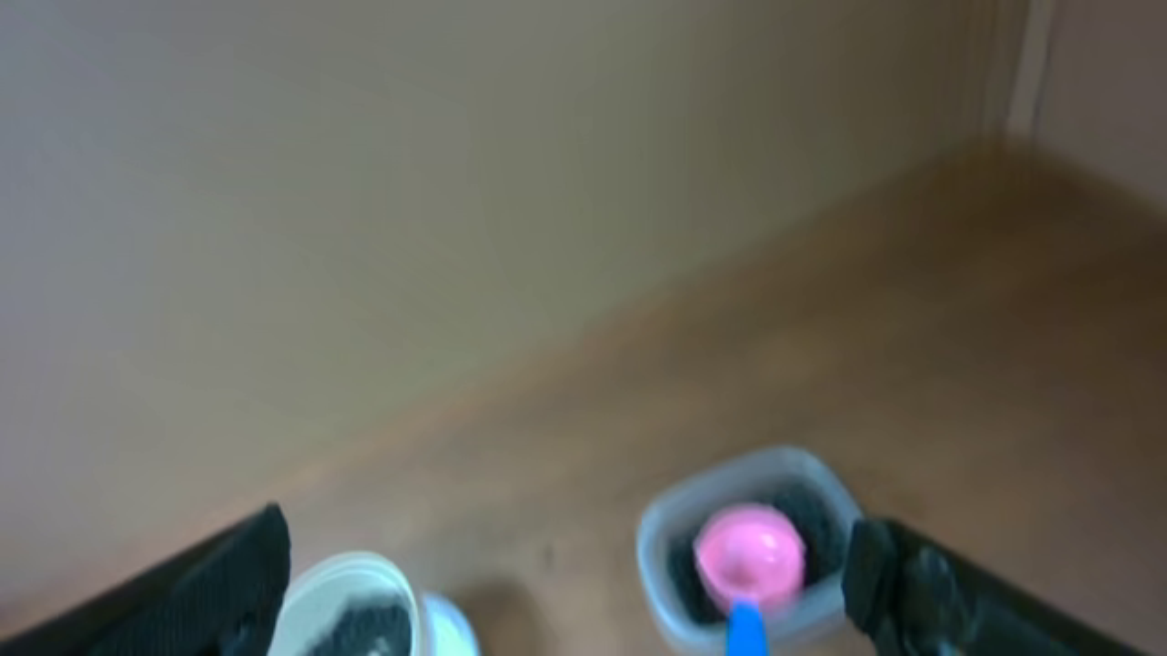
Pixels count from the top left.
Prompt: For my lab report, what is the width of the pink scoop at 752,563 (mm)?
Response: About 77 mm across.

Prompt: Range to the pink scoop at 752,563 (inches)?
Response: 17.4 in.

